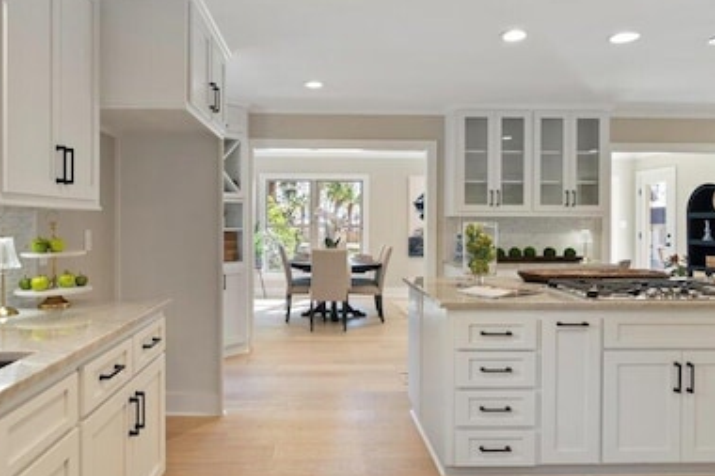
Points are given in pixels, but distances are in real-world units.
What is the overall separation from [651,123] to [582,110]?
901 millimetres

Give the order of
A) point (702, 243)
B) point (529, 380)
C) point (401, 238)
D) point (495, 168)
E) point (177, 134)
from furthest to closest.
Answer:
point (401, 238), point (702, 243), point (495, 168), point (177, 134), point (529, 380)

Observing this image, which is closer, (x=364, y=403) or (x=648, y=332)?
(x=648, y=332)

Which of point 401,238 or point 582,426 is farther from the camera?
point 401,238

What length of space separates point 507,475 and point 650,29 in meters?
2.60

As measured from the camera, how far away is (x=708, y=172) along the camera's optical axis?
761 centimetres

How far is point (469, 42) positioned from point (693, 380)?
2.24 m

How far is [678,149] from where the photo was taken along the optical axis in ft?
18.9

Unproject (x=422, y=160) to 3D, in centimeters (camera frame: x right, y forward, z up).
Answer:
(105, 931, 129)

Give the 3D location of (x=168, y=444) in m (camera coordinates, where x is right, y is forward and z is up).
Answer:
(-1.08, 3.15, -1.17)

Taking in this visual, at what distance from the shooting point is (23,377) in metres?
1.38

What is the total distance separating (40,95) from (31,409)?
1167 millimetres

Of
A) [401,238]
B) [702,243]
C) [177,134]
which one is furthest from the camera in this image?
[401,238]

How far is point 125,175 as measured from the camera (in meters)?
3.52

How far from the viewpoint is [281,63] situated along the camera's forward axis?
3.92 metres

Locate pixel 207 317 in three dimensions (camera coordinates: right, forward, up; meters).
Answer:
(-0.98, 3.62, -0.51)

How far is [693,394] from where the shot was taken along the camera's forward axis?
2.84 metres

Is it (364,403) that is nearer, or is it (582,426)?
(582,426)

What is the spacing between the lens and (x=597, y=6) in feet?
9.59

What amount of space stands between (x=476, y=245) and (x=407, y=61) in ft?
4.68

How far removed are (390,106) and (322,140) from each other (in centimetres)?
73

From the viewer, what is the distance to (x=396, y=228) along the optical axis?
955 cm

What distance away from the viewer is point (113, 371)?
6.47ft
